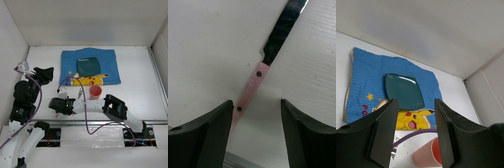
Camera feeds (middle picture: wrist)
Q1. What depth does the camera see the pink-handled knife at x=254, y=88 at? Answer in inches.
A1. 6.1in

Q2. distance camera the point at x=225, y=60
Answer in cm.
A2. 16.0cm

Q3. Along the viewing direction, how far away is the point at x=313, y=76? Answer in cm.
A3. 13.7cm

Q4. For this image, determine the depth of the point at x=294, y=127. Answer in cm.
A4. 8.8cm

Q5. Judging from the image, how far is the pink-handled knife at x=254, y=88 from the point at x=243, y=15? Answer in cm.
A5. 7.8cm

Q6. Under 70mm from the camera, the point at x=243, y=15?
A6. No

